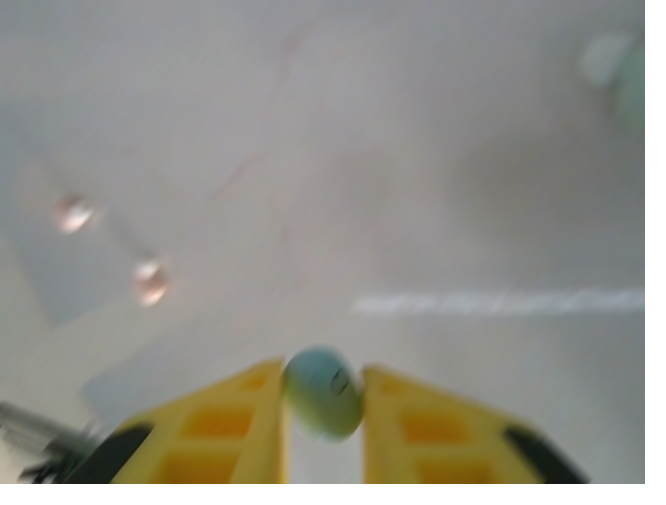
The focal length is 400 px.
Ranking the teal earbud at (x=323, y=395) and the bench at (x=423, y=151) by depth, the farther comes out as the bench.
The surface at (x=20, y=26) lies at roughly 22.5 centimetres from the camera.
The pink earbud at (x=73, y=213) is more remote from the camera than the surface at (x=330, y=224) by 9.1 centimetres.
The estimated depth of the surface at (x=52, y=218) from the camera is 28.9 centimetres.
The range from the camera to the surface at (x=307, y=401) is 7.9 centimetres.
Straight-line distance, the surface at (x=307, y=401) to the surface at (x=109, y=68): 19.8 centimetres.
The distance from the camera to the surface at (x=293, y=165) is 16.0 centimetres.
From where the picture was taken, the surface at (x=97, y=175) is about 23.8 centimetres away.
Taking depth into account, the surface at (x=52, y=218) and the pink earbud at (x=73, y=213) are 5.3 centimetres apart.
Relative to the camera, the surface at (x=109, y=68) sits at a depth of 19.8 centimetres.
